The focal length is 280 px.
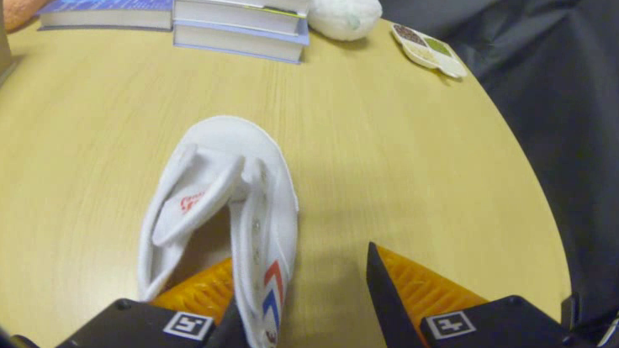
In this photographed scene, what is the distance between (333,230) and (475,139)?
28.9 cm

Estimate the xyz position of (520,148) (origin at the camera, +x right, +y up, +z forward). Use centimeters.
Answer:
(37.3, 4.2, 38.6)

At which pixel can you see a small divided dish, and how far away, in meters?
(429, 50), 0.465 meters

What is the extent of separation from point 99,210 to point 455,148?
384mm

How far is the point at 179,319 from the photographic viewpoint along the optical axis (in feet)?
0.231

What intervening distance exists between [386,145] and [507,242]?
191 millimetres

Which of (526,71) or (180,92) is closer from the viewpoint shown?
(180,92)

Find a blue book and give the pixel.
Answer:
[113, 2]

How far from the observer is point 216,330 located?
71mm

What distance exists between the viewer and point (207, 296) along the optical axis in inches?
3.85

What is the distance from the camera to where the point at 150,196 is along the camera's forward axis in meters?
0.178

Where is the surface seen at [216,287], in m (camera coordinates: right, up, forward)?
(-0.041, -0.057, 0.106)

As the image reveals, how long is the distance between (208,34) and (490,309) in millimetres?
363

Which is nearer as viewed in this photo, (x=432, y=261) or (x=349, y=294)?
(x=349, y=294)

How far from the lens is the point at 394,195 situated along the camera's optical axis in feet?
0.796

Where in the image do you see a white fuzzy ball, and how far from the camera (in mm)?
(343,5), 313 mm

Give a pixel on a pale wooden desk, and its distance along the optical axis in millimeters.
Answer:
(420,171), 273 millimeters

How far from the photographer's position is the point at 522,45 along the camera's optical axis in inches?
23.81

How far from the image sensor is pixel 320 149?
0.254 m

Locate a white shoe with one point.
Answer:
(227,213)

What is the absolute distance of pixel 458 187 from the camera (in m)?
0.273

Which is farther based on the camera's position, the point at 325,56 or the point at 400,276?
the point at 325,56
